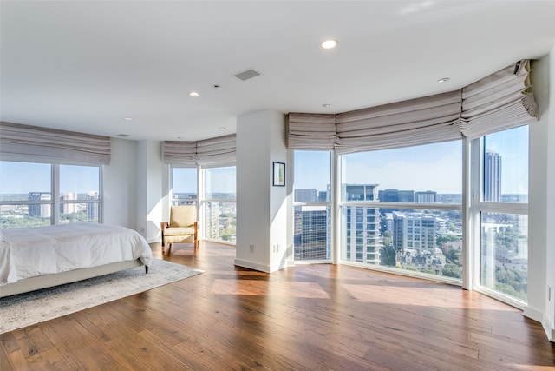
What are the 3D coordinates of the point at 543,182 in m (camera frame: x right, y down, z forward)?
(2.42, -0.02, 2.47)

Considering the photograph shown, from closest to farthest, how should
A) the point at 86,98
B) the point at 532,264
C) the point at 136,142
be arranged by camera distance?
the point at 532,264, the point at 86,98, the point at 136,142

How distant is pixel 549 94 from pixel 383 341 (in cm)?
260

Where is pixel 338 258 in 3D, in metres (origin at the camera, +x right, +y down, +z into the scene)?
(1.00, 1.19, 4.45)

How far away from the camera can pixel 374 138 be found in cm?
400

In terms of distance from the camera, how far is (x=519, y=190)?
2783mm

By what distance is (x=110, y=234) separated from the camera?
142 inches

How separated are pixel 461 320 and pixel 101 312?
3463 millimetres

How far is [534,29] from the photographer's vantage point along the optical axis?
2043mm

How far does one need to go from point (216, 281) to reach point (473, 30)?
3678 millimetres

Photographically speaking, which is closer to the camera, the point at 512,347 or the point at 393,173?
the point at 512,347

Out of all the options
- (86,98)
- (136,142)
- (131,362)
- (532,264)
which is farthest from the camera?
(136,142)

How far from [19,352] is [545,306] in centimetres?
436

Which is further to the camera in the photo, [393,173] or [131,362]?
[393,173]

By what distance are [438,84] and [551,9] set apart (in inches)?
50.6

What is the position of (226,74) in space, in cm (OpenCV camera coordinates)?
(-52, -114, 279)

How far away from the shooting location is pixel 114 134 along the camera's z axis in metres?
5.74

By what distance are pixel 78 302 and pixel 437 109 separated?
4.73 metres

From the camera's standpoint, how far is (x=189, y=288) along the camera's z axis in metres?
3.36

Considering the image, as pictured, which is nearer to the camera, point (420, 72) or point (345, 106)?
point (420, 72)

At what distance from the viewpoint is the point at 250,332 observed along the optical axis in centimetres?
233

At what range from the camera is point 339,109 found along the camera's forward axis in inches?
162

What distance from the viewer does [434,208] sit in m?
3.65
